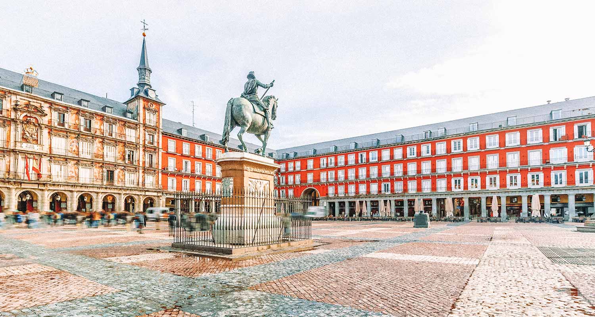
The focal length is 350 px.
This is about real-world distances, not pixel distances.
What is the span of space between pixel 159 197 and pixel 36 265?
38.5m

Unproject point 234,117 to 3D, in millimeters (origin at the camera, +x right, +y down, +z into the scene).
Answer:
(-1996, -1308, 11109)

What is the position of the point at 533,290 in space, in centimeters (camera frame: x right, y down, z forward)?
(375, 210, 559)

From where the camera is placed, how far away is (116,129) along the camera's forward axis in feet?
136

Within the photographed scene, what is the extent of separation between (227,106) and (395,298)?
26.3ft

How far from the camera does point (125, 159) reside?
138ft

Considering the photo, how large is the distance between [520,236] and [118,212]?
31.9 m

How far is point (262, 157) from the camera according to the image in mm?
11047

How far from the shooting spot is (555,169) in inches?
1528

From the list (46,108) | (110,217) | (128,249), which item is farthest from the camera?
(46,108)

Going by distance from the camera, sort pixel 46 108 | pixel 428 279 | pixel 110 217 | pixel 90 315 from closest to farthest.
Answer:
pixel 90 315, pixel 428 279, pixel 110 217, pixel 46 108

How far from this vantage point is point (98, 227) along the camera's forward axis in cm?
2509

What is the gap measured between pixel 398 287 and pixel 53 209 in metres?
40.4

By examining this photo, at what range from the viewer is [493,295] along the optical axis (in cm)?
534

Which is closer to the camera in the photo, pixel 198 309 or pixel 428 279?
pixel 198 309

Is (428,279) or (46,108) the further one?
(46,108)

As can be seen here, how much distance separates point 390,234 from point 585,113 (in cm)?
3523

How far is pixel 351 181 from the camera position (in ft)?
181

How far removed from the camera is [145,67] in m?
46.2

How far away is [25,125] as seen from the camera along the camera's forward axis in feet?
111

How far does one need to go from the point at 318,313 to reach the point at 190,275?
321cm

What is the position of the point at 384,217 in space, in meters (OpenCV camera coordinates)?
(10.05, 6.83, 40.81)

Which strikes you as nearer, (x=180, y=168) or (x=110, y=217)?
(x=110, y=217)
